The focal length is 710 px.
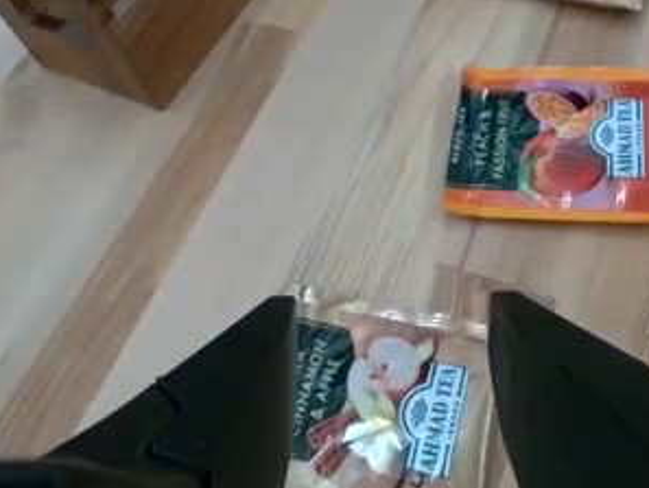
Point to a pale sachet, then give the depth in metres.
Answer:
(385, 423), 0.210 metres

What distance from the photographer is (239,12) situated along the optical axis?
0.31 metres

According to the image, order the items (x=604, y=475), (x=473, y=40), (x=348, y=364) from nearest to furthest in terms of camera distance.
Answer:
(x=604, y=475) → (x=348, y=364) → (x=473, y=40)

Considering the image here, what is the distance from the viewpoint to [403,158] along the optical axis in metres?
0.26

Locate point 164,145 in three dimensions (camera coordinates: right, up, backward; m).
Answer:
(-0.064, 0.040, -0.286)

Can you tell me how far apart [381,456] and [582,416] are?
0.14 meters

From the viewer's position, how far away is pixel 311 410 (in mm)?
218

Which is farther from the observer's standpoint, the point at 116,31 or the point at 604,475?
the point at 116,31

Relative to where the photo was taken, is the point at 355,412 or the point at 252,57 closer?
the point at 355,412

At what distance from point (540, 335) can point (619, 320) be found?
0.14 m

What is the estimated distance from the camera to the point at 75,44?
0.28 metres

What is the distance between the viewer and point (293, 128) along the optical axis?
276 millimetres

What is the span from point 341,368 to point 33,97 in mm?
196

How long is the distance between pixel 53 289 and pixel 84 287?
13mm

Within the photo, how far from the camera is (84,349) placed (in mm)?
249

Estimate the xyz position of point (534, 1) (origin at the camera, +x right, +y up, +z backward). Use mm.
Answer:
(85, 98, -281)

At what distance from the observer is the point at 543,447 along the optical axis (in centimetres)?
8.6

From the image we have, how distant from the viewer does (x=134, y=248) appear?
26.5cm
